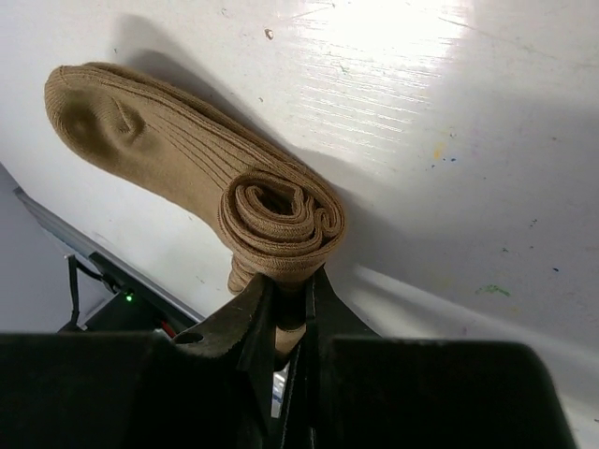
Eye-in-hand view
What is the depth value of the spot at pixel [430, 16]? Depth: 76 millimeters.
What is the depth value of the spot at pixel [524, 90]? Depth: 75 millimeters.
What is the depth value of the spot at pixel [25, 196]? Depth: 538 millimeters.
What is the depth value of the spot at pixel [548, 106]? Depth: 74 millimeters.
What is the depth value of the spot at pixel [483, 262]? Depth: 111 millimeters.
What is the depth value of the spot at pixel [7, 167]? Depth: 483 millimeters.
